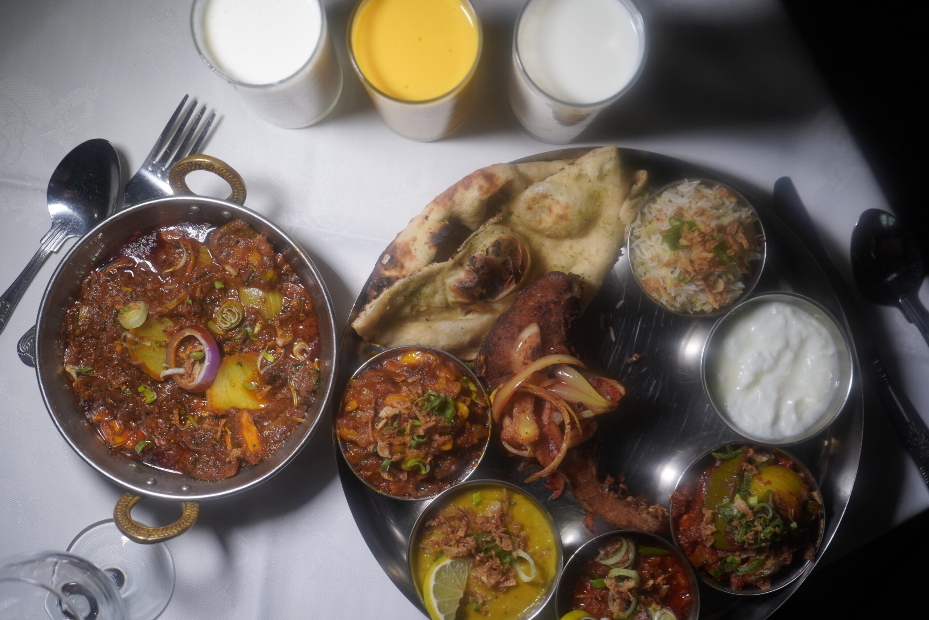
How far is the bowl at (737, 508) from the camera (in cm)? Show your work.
Opposite edges: (670, 517), (824, 517)
Real size ≈ 9.4 cm
Size in the image = 824 - 670 = 154 px
Focal length ≈ 1140 px
Depth = focal length × real size / size in the image = 1140 × 9.4 / 154 = 69.6 cm
